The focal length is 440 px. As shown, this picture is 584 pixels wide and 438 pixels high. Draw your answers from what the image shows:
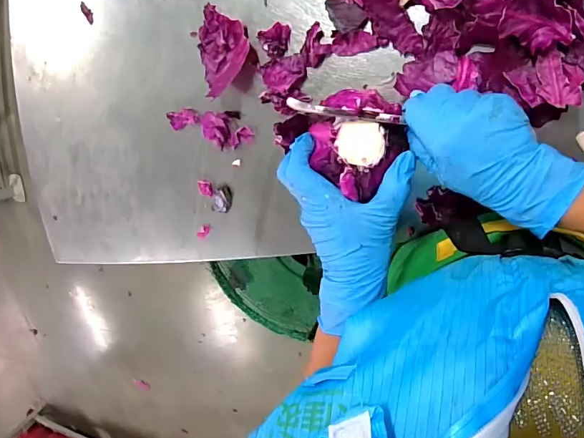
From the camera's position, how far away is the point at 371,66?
407 mm

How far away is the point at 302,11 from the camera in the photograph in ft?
1.356

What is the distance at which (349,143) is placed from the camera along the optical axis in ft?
1.078

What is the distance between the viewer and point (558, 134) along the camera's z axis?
1.191 feet

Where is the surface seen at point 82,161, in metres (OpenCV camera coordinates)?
(-0.302, -0.065, 0.572)

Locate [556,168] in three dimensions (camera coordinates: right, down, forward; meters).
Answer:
(0.186, -0.031, 0.271)

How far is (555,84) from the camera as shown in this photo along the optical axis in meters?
0.330

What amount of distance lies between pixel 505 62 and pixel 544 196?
0.463 feet

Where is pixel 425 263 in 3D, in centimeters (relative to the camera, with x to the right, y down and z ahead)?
(12.2, 4.3, 39.7)

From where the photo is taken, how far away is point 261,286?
1494 mm

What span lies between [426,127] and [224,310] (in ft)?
4.670

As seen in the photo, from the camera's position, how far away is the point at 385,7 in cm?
36.7

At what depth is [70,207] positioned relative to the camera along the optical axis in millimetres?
613

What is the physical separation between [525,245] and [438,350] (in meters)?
0.176

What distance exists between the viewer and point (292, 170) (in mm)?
367
